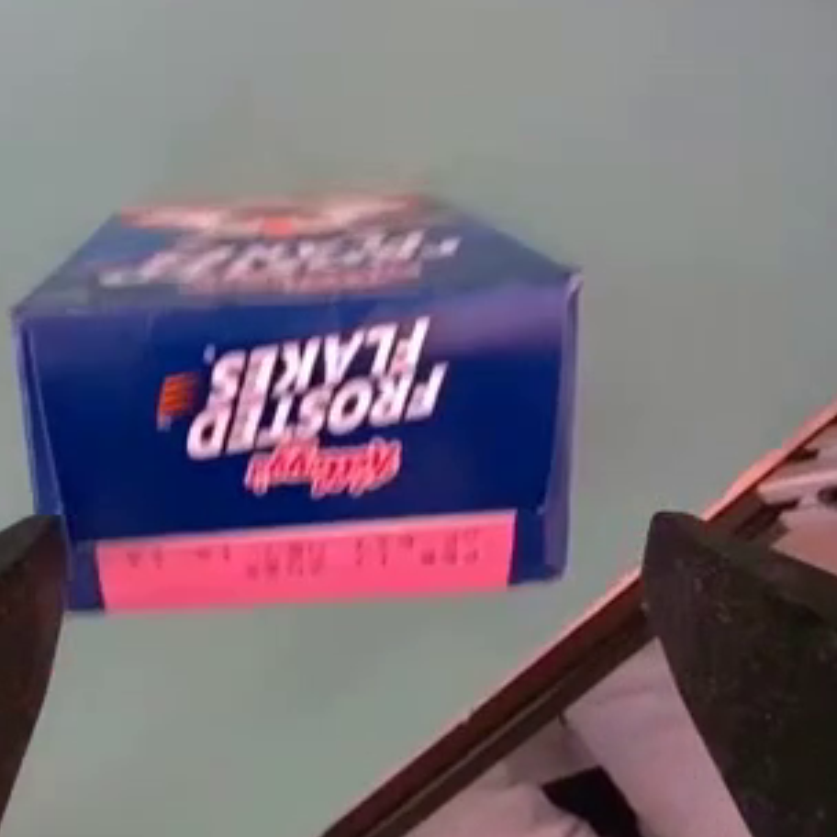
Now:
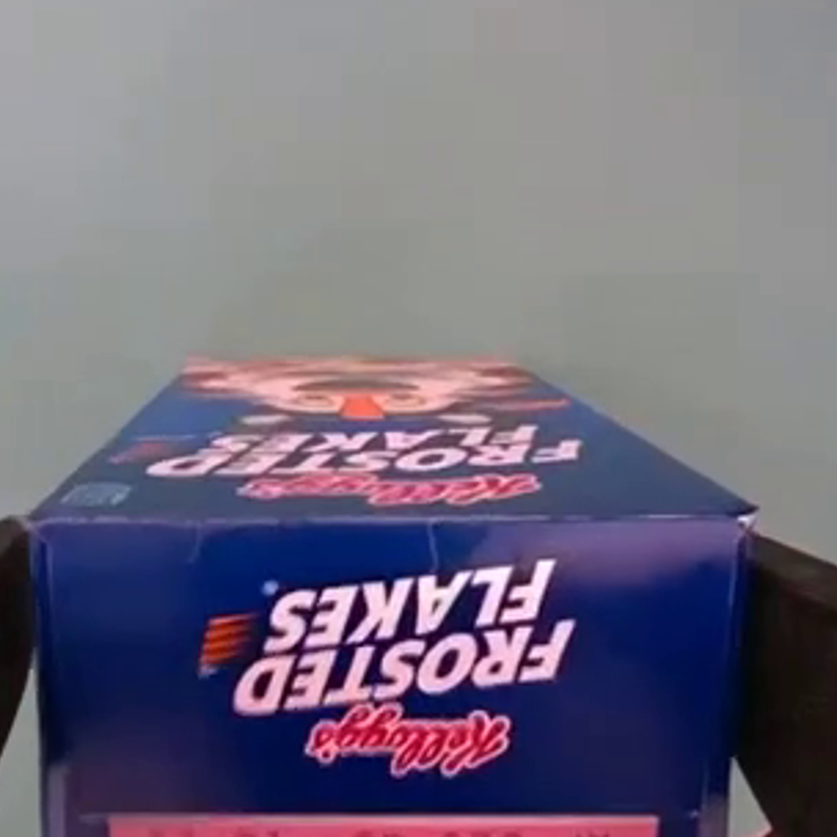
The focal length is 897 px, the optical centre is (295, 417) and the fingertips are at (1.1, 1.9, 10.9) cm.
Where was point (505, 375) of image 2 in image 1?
[405, 200]
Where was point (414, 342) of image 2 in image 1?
[318, 178]
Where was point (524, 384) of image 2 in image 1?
[420, 205]
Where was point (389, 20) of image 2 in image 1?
out of view
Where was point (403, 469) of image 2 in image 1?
[313, 267]
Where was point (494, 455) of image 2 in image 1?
[388, 254]
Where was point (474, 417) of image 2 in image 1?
[373, 227]
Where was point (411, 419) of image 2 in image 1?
[320, 231]
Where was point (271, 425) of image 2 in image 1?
[203, 242]
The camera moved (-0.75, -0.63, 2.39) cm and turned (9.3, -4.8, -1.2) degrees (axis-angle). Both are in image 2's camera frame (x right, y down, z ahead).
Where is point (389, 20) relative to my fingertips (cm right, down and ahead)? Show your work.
In image 1: out of view, so can't triangulate
Depth ~ 19.5 cm
Right of the camera = (x - centre x) * depth / focal length = (389 - 295) * 19.5 / 897 = 2.0 cm
Down from the camera = (y - centre y) * depth / focal length = (20 - 417) * 19.5 / 897 = -8.6 cm
From the fingertips = (right, down, depth) - fingertips = (2.0, -8.6, 19.5) - (1.1, 1.9, 10.9) = (0.9, -10.5, 8.6) cm
Between the fingers? no
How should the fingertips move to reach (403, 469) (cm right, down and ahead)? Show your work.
In image 1: (313, 267)
Lens distortion: small
Without the rotation = (313, 267) rotated by (-9.3, 4.8, 1.2) degrees = (389, 415)
Parallax in y = 415 - 469 = -54 px
Pixels from centre = 415 - 417 = -2 px
Depth = (focal length * move down - pixels from centre * move ahead) / parallax = (897 * (-0.63) - (-2) * 2.39) / (-54) = (-565.11 - (-4.78)) / (-54) = -560.33 / (-54) = 10.4 cm
Right of the camera = (x - centre x) * depth / focal length = (403 - 295) * 10.4 / 897 = 1.3 cm
Down from the camera = (y - centre y) * depth / focal length = (469 - 417) * 10.4 / 897 = 0.6 cm
From the fingertips = (right, down, depth) - fingertips = (1.3, 0.6, 10.4) - (1.1, 1.9, 10.9) = (0.2, -1.3, -0.5) cm
Between the fingers? maybe
